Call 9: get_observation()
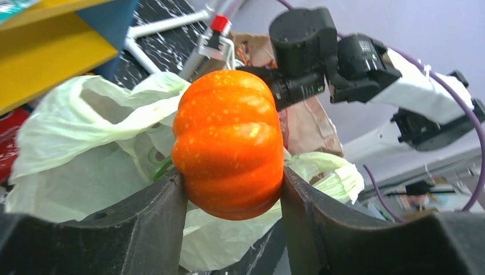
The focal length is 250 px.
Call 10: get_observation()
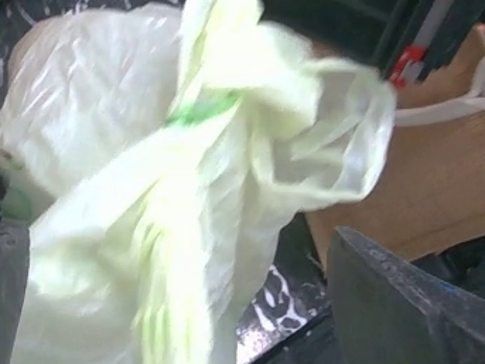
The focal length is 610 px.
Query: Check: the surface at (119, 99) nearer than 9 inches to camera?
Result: nope
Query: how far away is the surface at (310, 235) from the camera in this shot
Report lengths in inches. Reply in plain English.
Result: The surface at (310, 235) sits about 22.4 inches away.
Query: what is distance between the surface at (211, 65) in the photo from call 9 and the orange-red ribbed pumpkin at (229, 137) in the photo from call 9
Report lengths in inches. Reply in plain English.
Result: Approximately 15.4 inches.
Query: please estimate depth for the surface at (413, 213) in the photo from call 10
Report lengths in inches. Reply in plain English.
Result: Roughly 19.0 inches.
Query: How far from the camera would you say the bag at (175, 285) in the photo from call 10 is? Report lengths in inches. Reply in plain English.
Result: Maybe 7.4 inches.
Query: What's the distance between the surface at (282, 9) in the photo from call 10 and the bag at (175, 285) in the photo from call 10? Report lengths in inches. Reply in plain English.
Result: It's about 5.4 inches.
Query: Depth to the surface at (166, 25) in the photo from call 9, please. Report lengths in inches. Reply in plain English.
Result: Maybe 28.5 inches.
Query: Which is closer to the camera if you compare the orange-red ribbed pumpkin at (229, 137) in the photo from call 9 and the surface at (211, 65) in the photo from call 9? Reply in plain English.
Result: The orange-red ribbed pumpkin at (229, 137) in the photo from call 9, it seems.
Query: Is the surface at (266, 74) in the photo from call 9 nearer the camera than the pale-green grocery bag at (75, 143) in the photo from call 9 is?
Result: nope
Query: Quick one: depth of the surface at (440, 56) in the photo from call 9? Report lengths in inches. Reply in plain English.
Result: Roughly 24.8 inches.
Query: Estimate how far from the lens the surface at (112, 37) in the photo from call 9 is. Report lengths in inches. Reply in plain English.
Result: 16.3 inches or so.
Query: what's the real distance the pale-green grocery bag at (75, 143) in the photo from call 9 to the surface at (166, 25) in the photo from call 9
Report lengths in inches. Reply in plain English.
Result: I get 25.4 inches.
